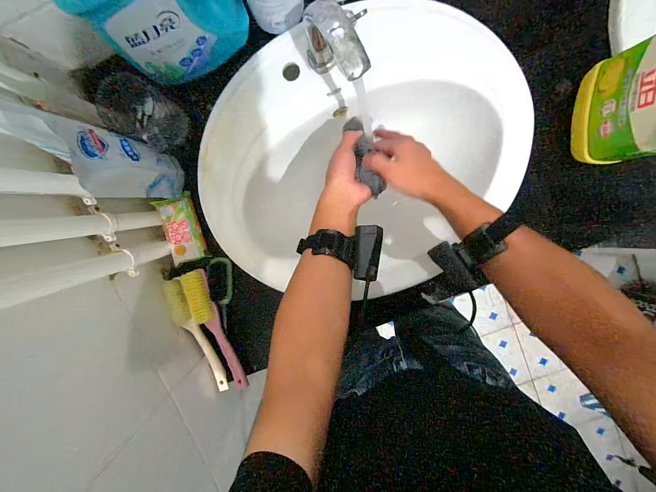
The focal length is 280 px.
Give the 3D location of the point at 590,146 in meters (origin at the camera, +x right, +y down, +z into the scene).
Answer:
(0.394, -0.150, 0.419)

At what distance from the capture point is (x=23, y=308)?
26.7 cm

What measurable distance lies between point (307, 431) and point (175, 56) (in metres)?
0.502

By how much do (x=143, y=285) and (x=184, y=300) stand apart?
68 millimetres

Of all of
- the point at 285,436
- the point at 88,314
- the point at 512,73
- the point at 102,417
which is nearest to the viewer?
the point at 285,436

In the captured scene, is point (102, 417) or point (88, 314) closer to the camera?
point (102, 417)

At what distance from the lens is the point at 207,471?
0.420 m

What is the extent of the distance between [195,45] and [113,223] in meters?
0.274

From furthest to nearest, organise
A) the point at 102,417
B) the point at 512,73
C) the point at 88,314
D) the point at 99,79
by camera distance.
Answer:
the point at 512,73
the point at 99,79
the point at 88,314
the point at 102,417

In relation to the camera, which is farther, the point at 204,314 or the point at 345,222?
the point at 204,314

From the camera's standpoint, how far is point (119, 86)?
0.414m

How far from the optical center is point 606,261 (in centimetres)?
126.3

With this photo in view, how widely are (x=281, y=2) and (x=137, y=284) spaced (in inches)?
17.99

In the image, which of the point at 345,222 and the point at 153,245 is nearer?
the point at 345,222

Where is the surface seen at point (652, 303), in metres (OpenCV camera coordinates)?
(1.346, 0.236, 1.160)

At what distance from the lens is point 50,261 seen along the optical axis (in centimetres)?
31.4

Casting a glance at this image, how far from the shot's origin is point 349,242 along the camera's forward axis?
1.201ft

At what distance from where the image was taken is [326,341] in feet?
1.077

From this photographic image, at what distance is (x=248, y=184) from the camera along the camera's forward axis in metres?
0.481

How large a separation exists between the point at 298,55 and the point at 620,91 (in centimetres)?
44.9

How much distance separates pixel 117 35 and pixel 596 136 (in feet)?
2.128

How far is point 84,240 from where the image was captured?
0.371m

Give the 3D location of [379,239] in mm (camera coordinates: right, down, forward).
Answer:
(66, -8, 358)
